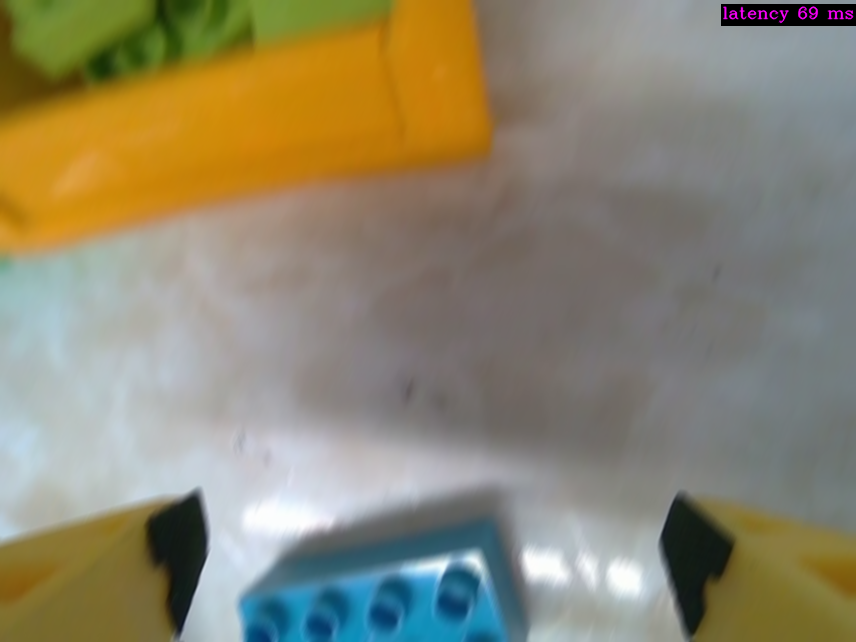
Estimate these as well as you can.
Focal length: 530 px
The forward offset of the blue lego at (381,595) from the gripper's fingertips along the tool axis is 1.0cm.
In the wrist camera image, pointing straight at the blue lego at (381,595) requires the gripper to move down.
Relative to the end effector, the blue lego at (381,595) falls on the left.
